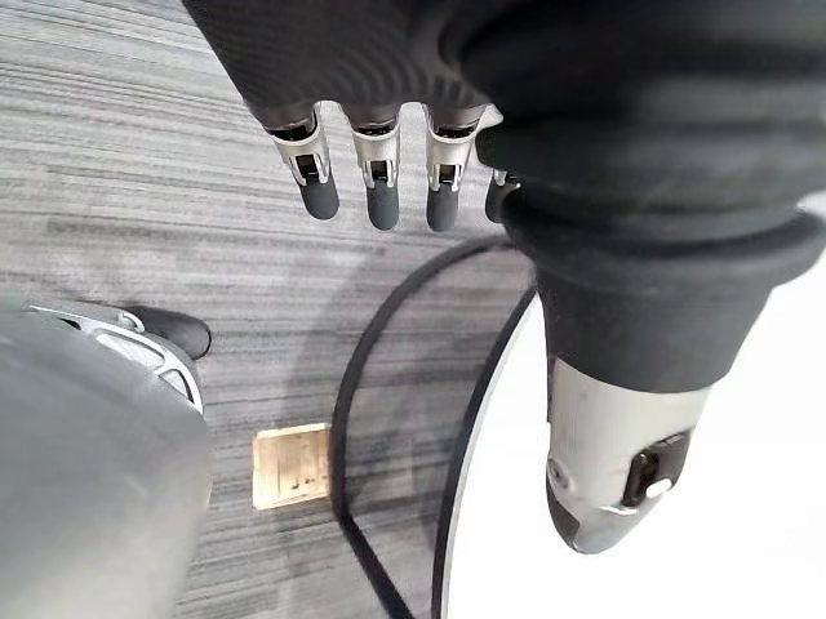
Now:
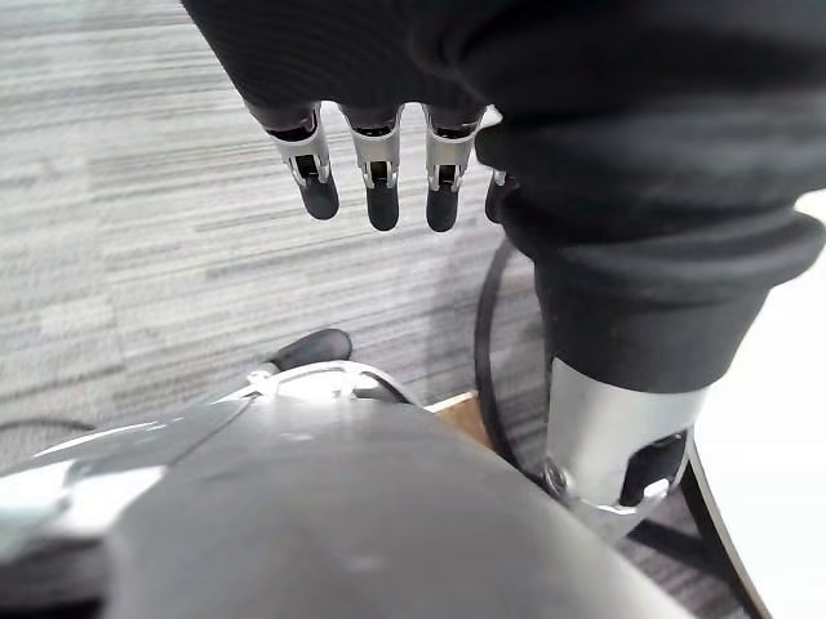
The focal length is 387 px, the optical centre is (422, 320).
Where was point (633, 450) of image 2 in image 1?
on the gripper
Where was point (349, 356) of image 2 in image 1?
[201, 356]
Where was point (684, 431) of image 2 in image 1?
on the gripper
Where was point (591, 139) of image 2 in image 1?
on the gripper
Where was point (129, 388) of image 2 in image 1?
out of view
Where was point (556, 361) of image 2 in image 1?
on the gripper
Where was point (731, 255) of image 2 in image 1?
on the gripper
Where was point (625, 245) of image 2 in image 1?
on the gripper
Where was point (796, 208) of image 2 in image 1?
on the gripper
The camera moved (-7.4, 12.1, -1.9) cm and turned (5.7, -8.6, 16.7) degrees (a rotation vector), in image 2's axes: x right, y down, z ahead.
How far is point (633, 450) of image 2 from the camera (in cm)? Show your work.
In image 1: it moves with the camera, so can't triangulate
Depth ~ 8.0 cm
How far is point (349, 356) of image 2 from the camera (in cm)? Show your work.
In image 1: (201, 356)
Lens distortion: small
Without the rotation = (201, 356) rotated by (-5.7, 8.6, -16.7) degrees = (292, 443)
Disparity in y = 443 - 356 = 87 px
Pixels from centre = 443 - 320 = 123 px
Depth = (focal length * move down - pixels from centre * move ahead) / disparity = (387 * 12.1 - 123 * (-1.9)) / 87 = (4682.7 - (-233.7)) / 87 = 4916.4 / 87 = 56.5 cm
